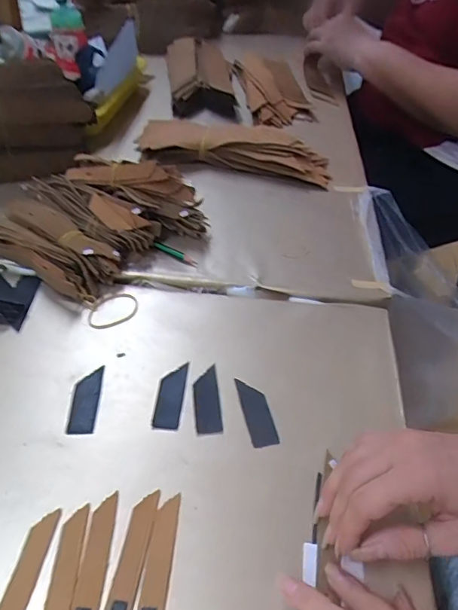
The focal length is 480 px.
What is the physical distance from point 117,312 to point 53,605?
24.7cm

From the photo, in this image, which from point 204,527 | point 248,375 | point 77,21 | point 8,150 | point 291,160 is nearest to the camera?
point 204,527

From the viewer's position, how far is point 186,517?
1.098 feet

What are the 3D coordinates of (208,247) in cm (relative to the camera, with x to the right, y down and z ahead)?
(-2.3, -6.5, 53.5)

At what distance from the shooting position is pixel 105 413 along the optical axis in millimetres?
392

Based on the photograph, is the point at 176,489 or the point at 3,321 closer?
the point at 176,489

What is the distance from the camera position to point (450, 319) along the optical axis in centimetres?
57.0

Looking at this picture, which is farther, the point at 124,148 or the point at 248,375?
the point at 124,148

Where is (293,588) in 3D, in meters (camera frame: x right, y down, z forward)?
(0.039, 0.170, 0.286)

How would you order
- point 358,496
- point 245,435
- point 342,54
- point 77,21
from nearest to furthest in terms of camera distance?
point 358,496 → point 245,435 → point 77,21 → point 342,54

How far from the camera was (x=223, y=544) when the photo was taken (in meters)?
0.32

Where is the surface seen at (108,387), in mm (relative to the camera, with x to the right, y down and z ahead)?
(-104, 71, 409)

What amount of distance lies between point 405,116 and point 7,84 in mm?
623

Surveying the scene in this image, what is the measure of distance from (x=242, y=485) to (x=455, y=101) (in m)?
0.68

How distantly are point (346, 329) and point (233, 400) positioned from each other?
136mm

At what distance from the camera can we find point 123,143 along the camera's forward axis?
0.69 meters

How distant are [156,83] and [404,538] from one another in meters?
0.79

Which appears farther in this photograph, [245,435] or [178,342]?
[178,342]

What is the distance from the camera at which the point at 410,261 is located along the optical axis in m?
0.71

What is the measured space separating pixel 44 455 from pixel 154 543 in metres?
0.11

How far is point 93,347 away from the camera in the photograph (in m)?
0.43

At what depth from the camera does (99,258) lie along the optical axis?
47.9cm

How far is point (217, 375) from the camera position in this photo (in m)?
0.42
